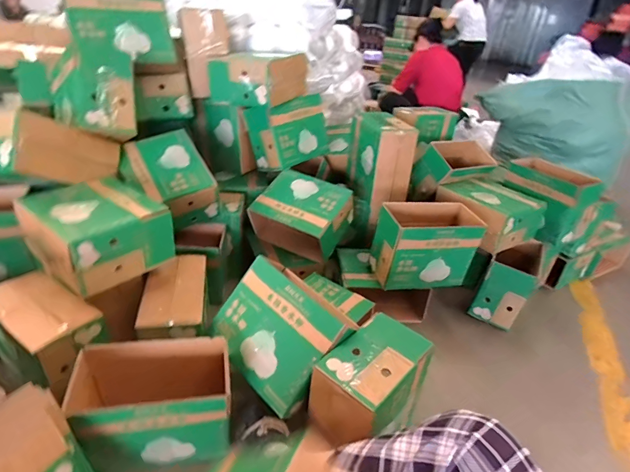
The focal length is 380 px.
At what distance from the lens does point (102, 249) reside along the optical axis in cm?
77.8

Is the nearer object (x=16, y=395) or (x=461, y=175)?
(x=16, y=395)

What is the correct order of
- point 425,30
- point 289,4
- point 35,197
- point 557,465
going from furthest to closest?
point 425,30 > point 289,4 > point 557,465 > point 35,197

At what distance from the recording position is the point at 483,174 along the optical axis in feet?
4.80

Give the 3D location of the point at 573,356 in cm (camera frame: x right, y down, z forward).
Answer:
(77.9, 36.3, 114.6)

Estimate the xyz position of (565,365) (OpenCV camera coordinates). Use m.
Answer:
(0.744, 0.384, 1.130)

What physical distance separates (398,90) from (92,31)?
1.76 metres

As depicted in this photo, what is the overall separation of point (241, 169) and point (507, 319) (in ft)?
3.34

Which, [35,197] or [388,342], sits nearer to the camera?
[388,342]

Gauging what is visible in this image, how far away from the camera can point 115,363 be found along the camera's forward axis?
28.46 inches

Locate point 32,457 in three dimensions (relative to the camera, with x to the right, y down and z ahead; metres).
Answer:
(-0.403, 0.315, 0.542)

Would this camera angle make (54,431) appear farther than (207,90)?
No

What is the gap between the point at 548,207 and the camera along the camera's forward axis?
124.4cm

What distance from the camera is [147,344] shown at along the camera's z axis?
0.74 metres

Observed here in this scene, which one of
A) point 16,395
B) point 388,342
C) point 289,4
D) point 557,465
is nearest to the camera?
point 16,395

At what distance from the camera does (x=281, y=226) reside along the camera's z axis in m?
1.18

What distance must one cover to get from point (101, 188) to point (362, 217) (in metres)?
0.81

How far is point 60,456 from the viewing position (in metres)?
0.56

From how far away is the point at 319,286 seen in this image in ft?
3.65

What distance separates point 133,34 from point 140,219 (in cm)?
63.3

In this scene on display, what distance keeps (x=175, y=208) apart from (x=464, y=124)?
6.107 feet

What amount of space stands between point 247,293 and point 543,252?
3.685 ft

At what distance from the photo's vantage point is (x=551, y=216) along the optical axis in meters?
1.27
